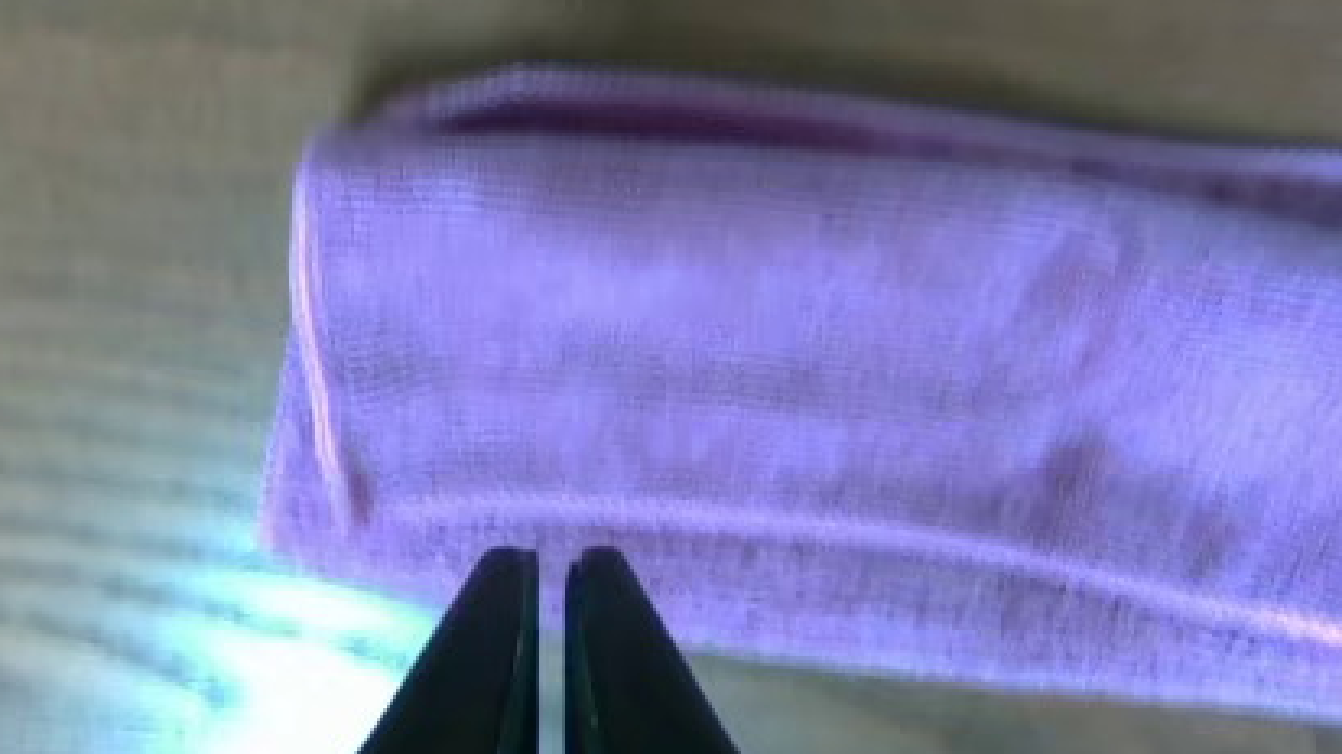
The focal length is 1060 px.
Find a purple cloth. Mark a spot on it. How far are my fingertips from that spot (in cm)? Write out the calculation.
Where the fingertips would meet: at (534, 603), depth ≈ 9.5 cm
Purple cloth: at (1031, 407), depth ≈ 21.1 cm
Forward = object depth - fingertip depth = 21.1 - 9.5 = 11.6 cm
Right of the fingertips ≈ 9.8 cm
Down from the fingertips ≈ 0.2 cm
Distance = √(forward² + right² + down²) = √(11.6² + 9.8² + 0.2²) = 15.2 cm
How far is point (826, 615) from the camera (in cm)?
21.6
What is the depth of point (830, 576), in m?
0.214
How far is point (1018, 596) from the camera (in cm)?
22.0
